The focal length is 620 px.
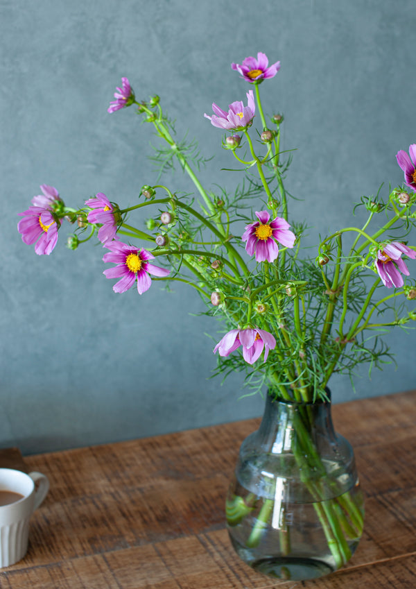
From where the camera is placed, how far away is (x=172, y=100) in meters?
1.09

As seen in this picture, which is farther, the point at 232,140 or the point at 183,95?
the point at 183,95

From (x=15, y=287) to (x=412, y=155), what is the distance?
0.74 m

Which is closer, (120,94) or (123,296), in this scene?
(120,94)

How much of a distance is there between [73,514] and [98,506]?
41mm

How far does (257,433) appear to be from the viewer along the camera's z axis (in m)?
0.81

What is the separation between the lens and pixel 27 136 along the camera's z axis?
39.8 inches

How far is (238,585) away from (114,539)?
0.20 m

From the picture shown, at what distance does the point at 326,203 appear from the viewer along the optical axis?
4.14 feet

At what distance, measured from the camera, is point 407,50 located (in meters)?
1.24

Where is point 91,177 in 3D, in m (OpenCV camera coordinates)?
(-0.20, -0.20, 1.07)

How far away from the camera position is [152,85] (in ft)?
3.51

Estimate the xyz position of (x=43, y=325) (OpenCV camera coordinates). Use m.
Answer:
(-0.30, 0.05, 1.11)

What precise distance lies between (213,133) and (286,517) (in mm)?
682

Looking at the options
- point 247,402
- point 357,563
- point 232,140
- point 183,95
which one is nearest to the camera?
point 232,140

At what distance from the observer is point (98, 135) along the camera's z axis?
1054mm

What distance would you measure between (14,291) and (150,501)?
1.39ft

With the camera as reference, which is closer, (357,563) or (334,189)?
(357,563)

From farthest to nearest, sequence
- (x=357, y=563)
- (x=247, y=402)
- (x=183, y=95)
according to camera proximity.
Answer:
(x=247, y=402) > (x=183, y=95) > (x=357, y=563)

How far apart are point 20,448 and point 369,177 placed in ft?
2.88

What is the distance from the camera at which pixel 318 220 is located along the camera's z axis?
1266 millimetres

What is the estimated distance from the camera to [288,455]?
763 mm

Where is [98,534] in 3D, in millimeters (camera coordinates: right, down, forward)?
(-164, 357, 921)
